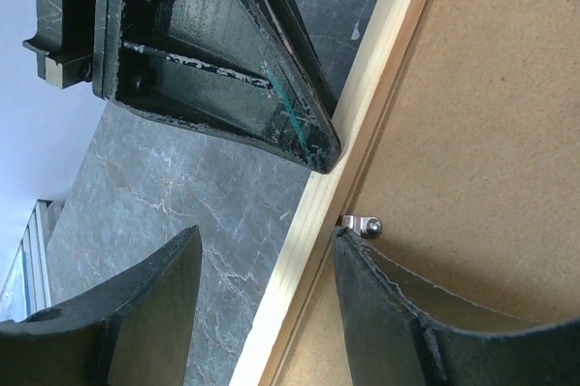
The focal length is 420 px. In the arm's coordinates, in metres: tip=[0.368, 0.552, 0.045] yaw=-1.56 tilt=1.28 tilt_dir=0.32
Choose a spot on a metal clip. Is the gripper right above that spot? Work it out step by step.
Metal clip: at (366, 225)
Where the gripper would land: (296, 240)
Offset right in the picture ≈ 0.028 m
Offset up in the picture ≈ 0.003 m
Picture right, in the arm's axes = (cos(yaw), sin(yaw)) = (cos(-1.56), sin(-1.56)) = (0.011, -1.000)
Picture up, in the arm's axes = (-sin(yaw), cos(yaw)) = (1.000, 0.011)
Move = offset right × picture right + offset up × picture up = 0.028 × (0.011, -1.000) + 0.003 × (1.000, 0.011) = (0.003, -0.028) m
Goal = tip + move = (0.368, 0.552) + (0.003, -0.028) = (0.371, 0.524) m
Distance to move = √(0.003² + (-0.028)²) = 0.028 m
Lined up (within 0.02 m)? 0.028 ≥ 0.02, so no
